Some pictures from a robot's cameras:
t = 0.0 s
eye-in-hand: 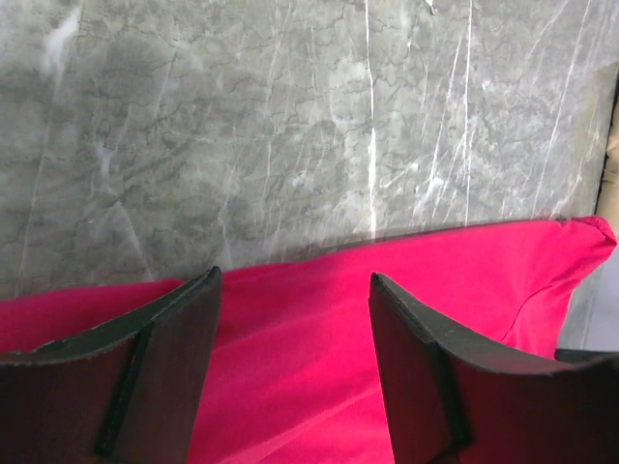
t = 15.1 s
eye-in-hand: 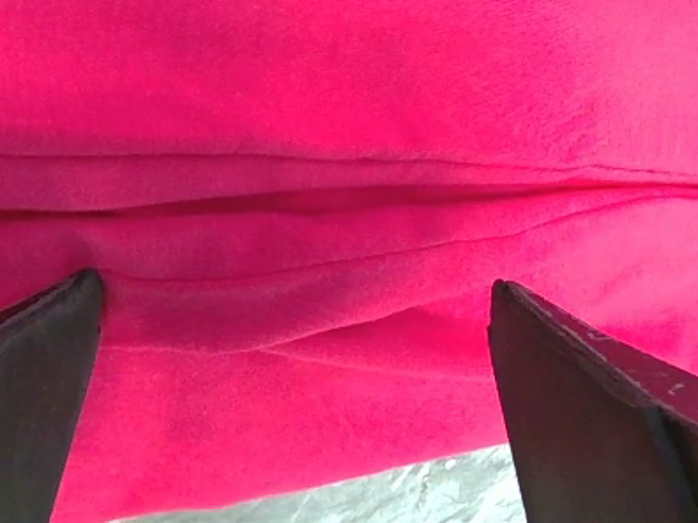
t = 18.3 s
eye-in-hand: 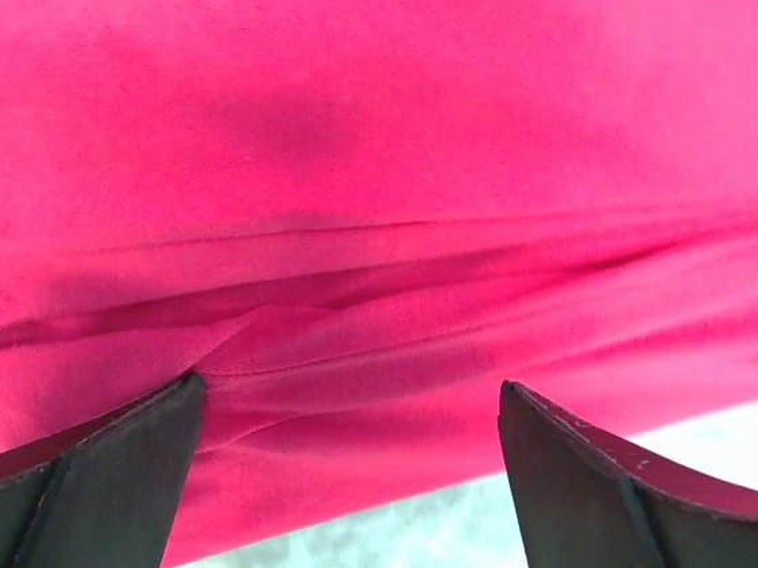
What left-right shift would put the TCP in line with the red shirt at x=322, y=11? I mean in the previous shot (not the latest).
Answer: About 0.6 cm right, I think.
